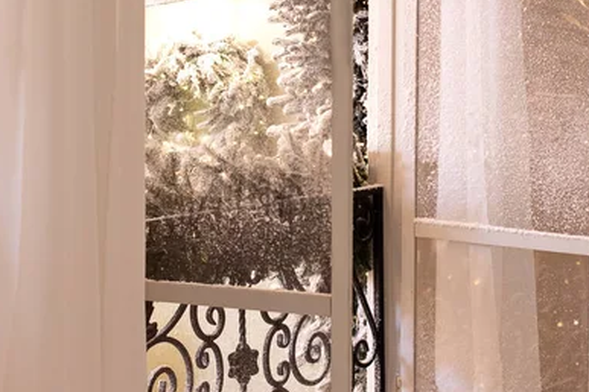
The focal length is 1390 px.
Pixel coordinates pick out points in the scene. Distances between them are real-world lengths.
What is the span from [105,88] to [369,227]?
1.86 meters

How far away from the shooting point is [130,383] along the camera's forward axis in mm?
2247

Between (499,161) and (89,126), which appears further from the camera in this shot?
(499,161)

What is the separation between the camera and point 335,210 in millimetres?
2540

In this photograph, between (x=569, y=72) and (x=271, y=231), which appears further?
(x=569, y=72)

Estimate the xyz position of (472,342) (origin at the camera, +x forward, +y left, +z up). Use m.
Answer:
(3.87, -0.50, -0.41)

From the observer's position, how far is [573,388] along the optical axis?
3742mm

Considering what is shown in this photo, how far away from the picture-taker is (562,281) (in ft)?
12.2

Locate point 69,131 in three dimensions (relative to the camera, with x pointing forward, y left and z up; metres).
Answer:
(2.06, 0.33, 0.10)

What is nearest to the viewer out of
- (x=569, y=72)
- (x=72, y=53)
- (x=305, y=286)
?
(x=72, y=53)

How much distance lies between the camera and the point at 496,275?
3.81 meters

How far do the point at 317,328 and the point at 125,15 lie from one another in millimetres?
737

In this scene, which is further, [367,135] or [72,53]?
[367,135]

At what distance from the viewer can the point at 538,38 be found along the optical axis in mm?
3703

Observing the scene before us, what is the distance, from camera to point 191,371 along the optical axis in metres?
2.84

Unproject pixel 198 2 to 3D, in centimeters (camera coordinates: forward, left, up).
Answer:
(258, 18, 36)

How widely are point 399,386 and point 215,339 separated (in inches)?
53.7

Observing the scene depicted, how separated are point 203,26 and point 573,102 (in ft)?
4.62

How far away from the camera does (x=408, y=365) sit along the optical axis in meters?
3.98

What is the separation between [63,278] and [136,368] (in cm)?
27

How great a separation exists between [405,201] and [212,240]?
1402 mm

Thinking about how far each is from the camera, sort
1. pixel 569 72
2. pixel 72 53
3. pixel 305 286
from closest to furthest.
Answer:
pixel 72 53 → pixel 305 286 → pixel 569 72

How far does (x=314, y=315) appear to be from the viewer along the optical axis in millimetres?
2562
